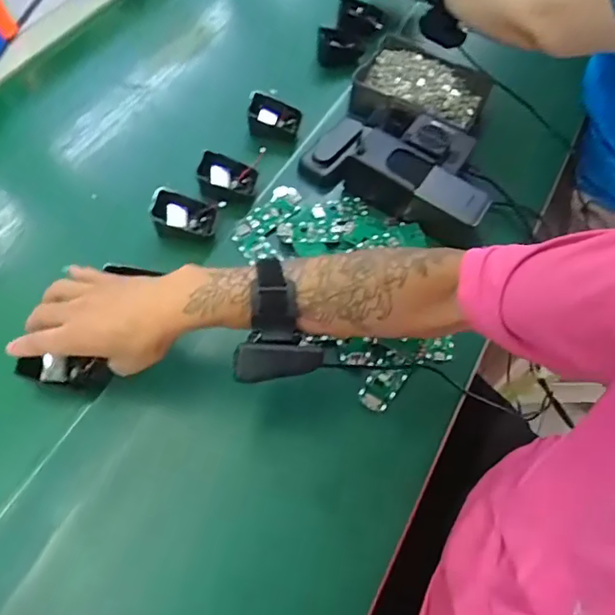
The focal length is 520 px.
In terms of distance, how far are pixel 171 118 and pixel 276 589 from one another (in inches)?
25.17

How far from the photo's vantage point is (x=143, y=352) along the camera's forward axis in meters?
0.416

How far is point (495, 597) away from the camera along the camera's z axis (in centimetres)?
44.1

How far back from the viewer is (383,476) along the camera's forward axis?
497mm

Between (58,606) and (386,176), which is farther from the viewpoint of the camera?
(386,176)

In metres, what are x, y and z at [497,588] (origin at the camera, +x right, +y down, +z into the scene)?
(0.162, 0.239, 0.445)

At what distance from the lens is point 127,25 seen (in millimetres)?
886

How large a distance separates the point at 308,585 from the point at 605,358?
0.332 meters

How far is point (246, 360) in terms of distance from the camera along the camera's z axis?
419 mm

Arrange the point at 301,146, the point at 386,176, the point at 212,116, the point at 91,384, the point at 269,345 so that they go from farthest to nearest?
the point at 212,116
the point at 301,146
the point at 386,176
the point at 91,384
the point at 269,345

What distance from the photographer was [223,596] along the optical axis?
48.0 centimetres

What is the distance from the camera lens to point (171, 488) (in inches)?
19.16

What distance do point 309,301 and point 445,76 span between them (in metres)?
0.450

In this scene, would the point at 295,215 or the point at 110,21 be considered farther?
the point at 110,21

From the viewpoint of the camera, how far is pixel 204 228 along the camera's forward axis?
579 millimetres

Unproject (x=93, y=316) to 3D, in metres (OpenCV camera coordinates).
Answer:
(-0.173, 0.007, 0.422)

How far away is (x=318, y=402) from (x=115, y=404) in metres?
0.187

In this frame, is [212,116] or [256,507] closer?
[256,507]

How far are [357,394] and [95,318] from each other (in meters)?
0.245

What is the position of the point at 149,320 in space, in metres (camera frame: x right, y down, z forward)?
(-0.125, 0.010, 0.412)

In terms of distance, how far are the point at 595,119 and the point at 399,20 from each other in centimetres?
30.6

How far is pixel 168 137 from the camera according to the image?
2.688ft

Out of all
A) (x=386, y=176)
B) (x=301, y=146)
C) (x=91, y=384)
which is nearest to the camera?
(x=91, y=384)
